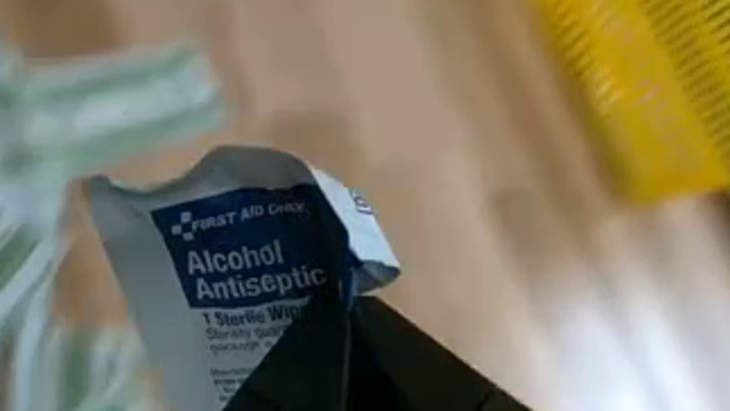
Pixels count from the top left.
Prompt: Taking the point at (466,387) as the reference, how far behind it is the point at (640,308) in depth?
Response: Depth difference is 26.5 centimeters.

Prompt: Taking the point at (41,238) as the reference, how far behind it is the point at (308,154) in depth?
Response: Depth difference is 7.1 centimeters.

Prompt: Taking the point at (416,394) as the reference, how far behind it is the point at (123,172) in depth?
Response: Depth difference is 14.7 centimeters.

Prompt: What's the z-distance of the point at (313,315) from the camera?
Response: Looks like 9.6 centimeters.

